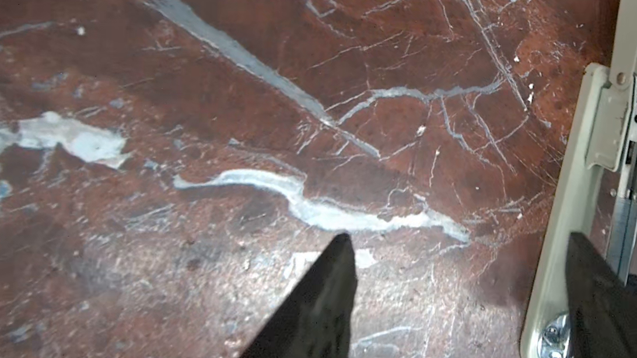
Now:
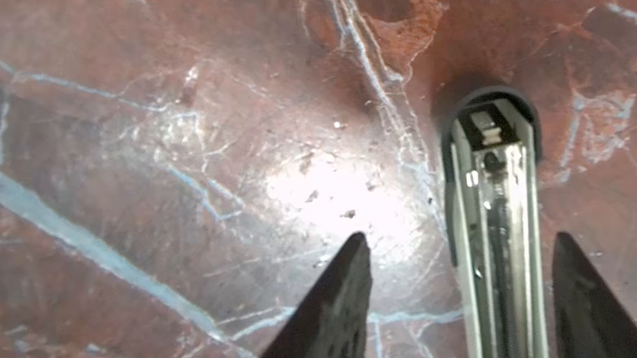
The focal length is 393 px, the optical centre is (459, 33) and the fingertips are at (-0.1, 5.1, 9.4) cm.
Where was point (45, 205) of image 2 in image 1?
[196, 15]
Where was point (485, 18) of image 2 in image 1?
out of view
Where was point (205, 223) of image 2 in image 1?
[310, 22]
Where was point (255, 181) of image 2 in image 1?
out of view
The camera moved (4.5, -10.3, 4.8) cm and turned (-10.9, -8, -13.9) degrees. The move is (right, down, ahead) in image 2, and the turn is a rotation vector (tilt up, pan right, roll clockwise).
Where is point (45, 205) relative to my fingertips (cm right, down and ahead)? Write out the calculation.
In image 1: (196, 15)
Lens distortion: small
Without the rotation = (196, 15) rotated by (10.9, 8, 13.9) degrees = (280, -111)
Shift in y = -111 - 205 = -316 px
Pixels from centre = -111 - 33 = -144 px
Depth = (focal length × move down - pixels from centre × move ahead) / shift = (393 × (-10.3) - (-144) × 4.8) / (-316) = (-4047.9 - (-691.2)) / (-316) = -3356.7 / (-316) = 10.6 cm
Right of the camera ≈ -11.2 cm
Down from the camera ≈ 4.4 cm
Offset = (right, down, depth) - fingertips = (-11.2, 4.4, 10.6) - (-0.1, 5.1, 9.4) = (-11.1, -0.7, 1.2) cm
Between the fingers? no
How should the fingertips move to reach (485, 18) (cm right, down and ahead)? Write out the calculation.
In image 1: out of view, so can't triangulate
Depth ≈ 12.2 cm
Right of the camera = (x - centre x) × depth / focal length = (485 - 459) × 12.2 / 393 = 0.8 cm
Down from the camera = (y - centre y) × depth / focal length = (18 - 33) × 12.2 / 393 = -0.5 cm
Offset = (right, down, depth) - fingertips = (0.8, -0.5, 12.2) - (-0.1, 5.1, 9.4) = (0.9, -5.6, 2.8) cm
Between the fingers? no
